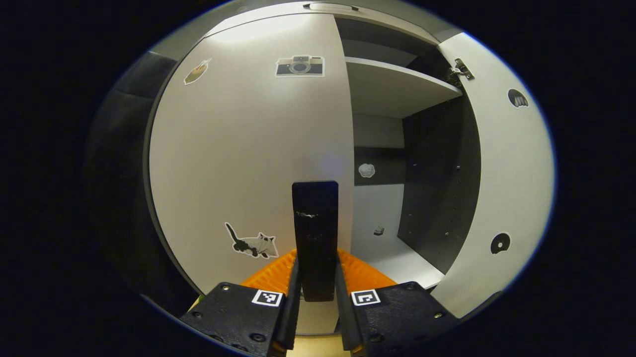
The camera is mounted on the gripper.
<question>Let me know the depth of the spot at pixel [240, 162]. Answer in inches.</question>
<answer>5.1 in</answer>
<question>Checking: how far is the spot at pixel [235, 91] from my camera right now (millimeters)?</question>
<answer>119 mm</answer>
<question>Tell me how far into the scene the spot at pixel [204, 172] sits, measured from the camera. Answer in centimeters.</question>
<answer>12.7 cm</answer>
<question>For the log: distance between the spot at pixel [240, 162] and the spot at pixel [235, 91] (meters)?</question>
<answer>0.085 m</answer>
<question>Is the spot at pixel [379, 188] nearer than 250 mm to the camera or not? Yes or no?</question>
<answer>no</answer>
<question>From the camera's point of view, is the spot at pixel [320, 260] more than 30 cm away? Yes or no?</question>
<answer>no</answer>
